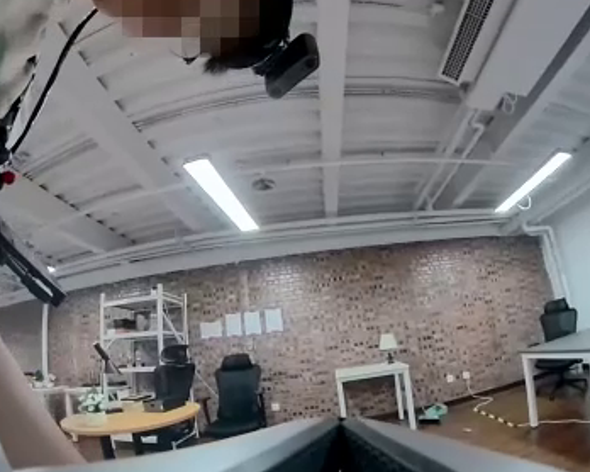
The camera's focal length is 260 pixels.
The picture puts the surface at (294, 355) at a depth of 3.04m.
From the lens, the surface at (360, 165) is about 2.83m away.
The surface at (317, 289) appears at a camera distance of 3.34m.
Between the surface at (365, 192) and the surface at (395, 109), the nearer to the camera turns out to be the surface at (395, 109).
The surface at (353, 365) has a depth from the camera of 2.88m.
